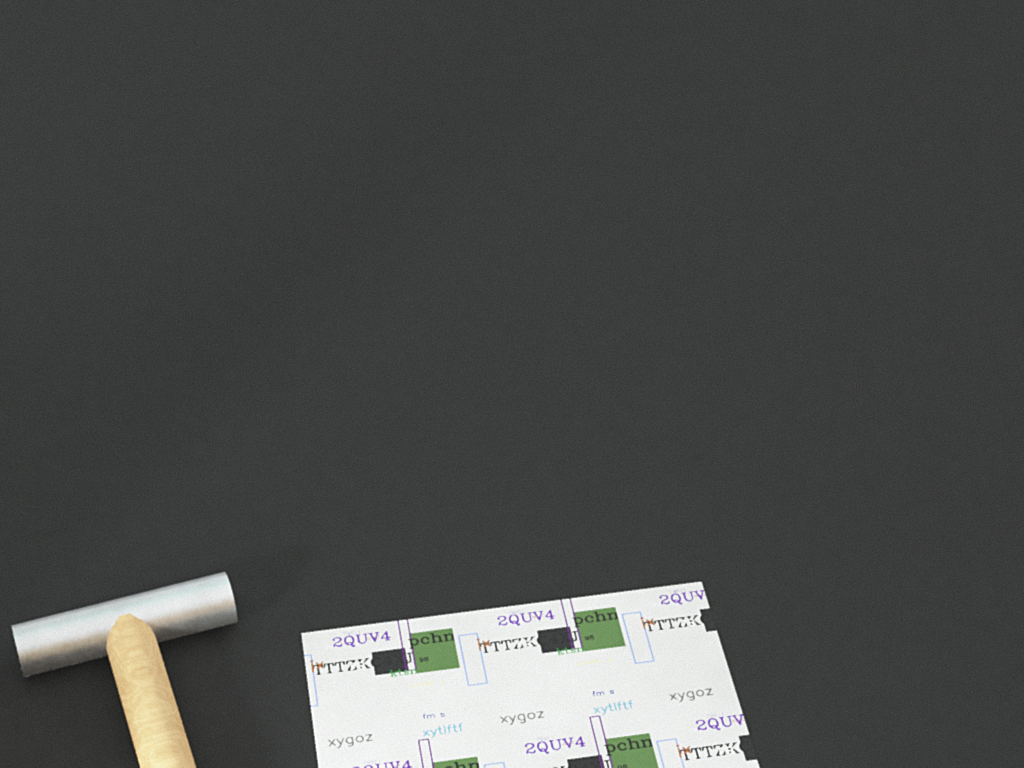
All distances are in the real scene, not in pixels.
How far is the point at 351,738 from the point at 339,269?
370mm

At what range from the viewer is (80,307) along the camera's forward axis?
137.2 centimetres

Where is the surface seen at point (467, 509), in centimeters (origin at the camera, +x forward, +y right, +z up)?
(123.9, -2.4, -6.8)

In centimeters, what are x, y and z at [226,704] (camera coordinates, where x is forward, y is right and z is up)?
(113.8, -14.2, -16.0)

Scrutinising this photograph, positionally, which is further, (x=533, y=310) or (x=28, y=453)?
(x=533, y=310)

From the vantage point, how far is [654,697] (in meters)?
1.138

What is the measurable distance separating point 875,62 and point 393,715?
652mm

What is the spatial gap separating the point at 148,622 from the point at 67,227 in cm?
36.8

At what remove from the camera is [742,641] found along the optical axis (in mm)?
1165

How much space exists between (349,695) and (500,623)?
8.9 cm

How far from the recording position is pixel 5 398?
131.1 cm

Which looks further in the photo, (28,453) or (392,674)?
(28,453)

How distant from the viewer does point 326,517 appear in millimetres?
1236

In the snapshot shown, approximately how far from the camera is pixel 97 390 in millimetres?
1315

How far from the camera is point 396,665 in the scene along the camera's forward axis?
1.155m

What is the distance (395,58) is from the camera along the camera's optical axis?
1.570 meters

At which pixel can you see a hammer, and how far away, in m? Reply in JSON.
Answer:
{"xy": [134, 654], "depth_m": 1.129}

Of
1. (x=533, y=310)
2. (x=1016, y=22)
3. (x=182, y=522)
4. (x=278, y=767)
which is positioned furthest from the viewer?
(x=1016, y=22)
